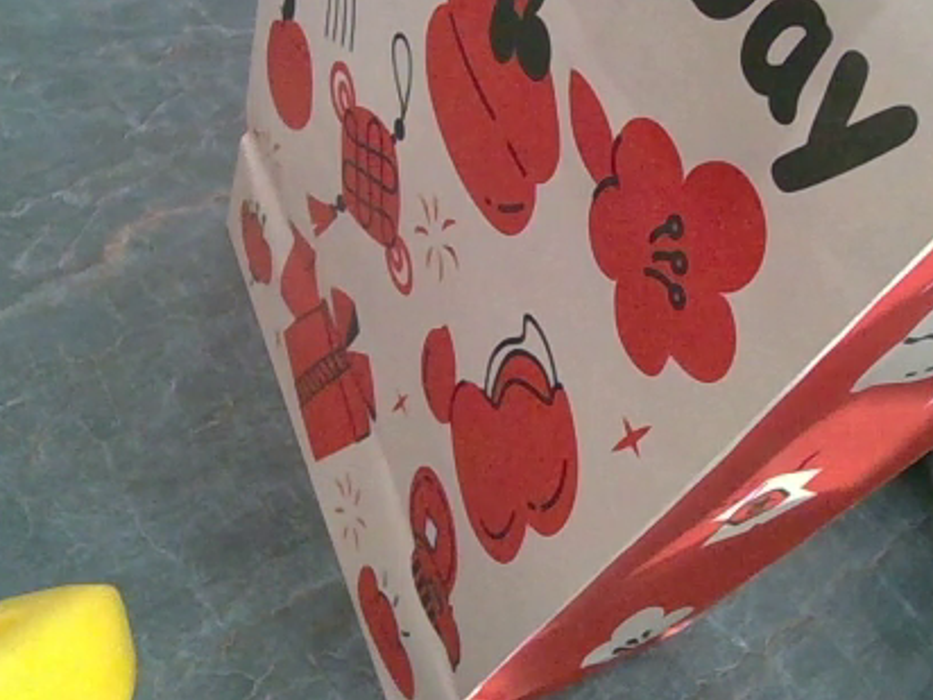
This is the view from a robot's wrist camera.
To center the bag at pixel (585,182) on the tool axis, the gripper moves 0.3 centimeters to the right and 2.1 centimeters up.
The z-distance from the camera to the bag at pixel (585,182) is 15.0 centimeters.
